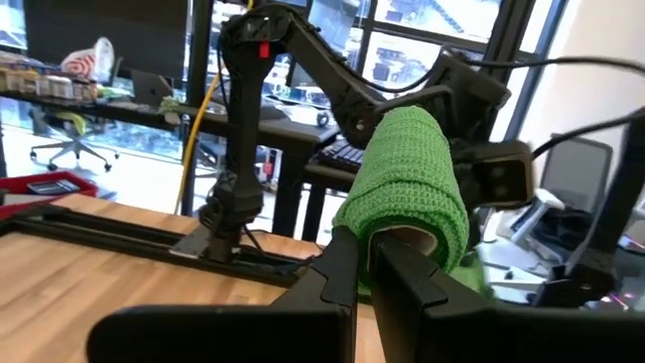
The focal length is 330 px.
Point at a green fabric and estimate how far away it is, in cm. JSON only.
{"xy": [404, 193], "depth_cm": 9.8}
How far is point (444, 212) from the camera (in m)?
0.10
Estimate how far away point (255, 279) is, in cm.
56.7
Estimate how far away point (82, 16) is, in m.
2.92
